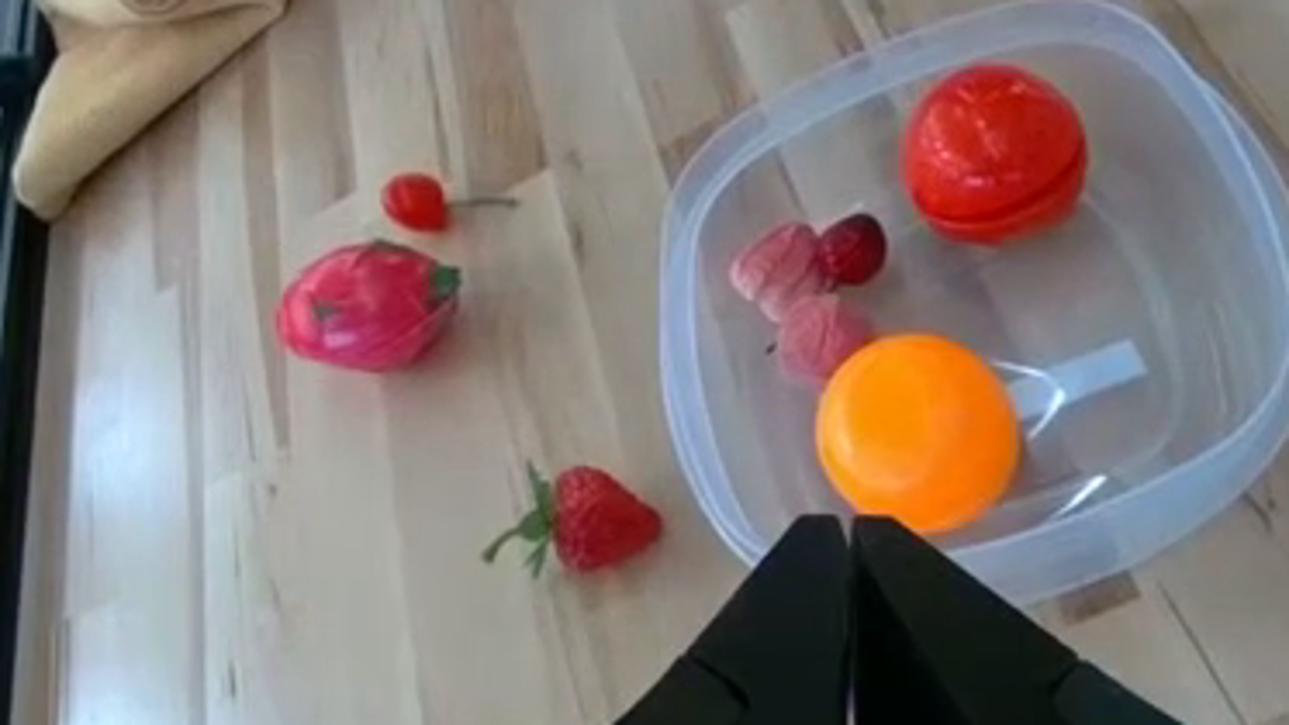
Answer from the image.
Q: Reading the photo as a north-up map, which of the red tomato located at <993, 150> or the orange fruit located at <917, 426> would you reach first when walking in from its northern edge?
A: The red tomato.
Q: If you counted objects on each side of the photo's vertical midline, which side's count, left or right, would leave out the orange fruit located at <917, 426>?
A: Left.
